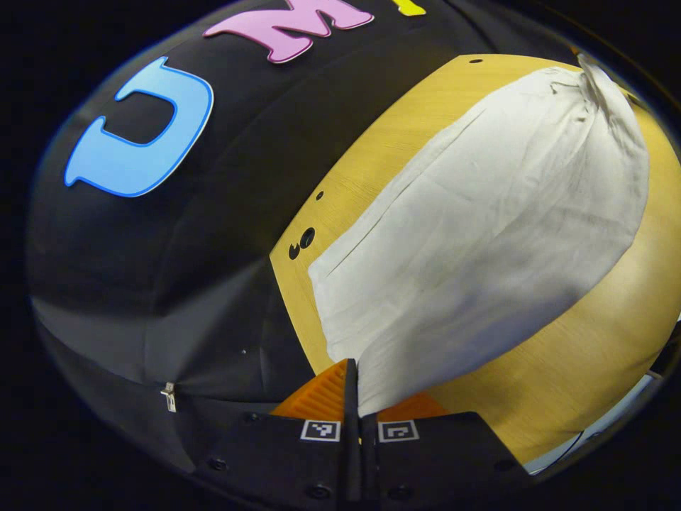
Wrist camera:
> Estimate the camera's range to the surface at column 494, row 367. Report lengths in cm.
16 cm
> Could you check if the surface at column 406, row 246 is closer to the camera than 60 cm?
Yes
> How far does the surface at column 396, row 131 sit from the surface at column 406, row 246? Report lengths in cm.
37 cm
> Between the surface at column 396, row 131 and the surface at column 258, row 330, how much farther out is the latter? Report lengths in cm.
16 cm
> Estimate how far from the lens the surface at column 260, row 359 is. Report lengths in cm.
59 cm
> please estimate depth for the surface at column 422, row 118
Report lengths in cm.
42 cm
